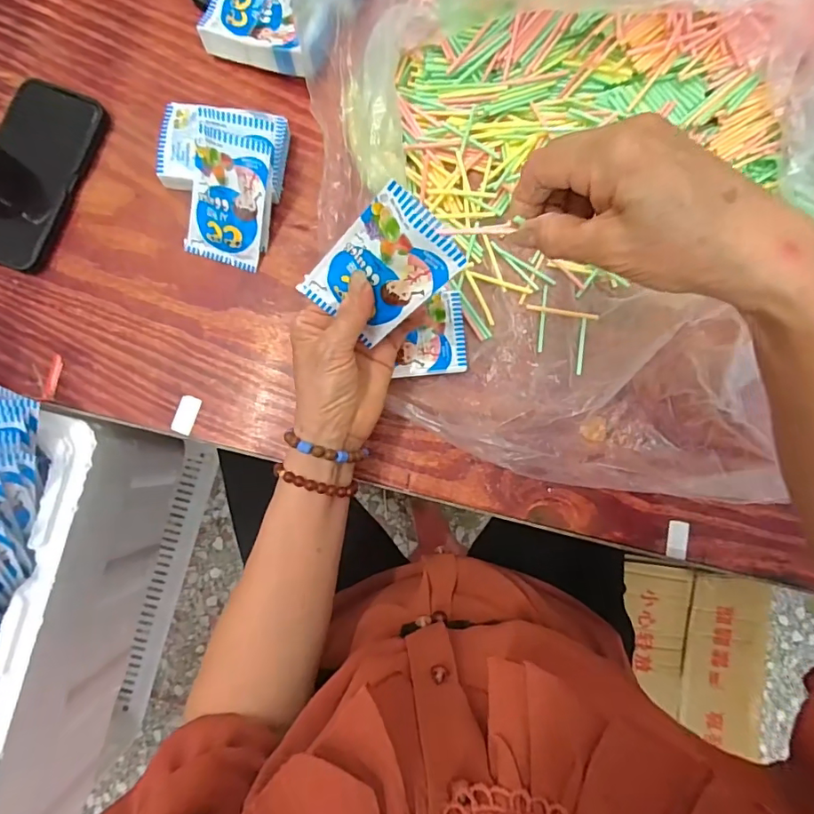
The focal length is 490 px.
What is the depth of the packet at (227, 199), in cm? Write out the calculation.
Endpoints: (235, 134), (224, 264)
Physical size ~ 11.1 cm
Apparent size = sqrt((235 - 224)**2 + (264 - 134)**2) = 130 px
Depth = focal length * physical size / apparent size = 490 * 11.1 / 130 = 41.8 cm
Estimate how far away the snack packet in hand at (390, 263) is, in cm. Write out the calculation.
Endpoints: (423, 204), (327, 313)
Physical size ~ 9.2 cm
Apparent size = sqrt((423 - 327)**2 + (313 - 204)**2) = 145 px
Depth = focal length * physical size / apparent size = 490 * 9.2 / 145 = 31.1 cm
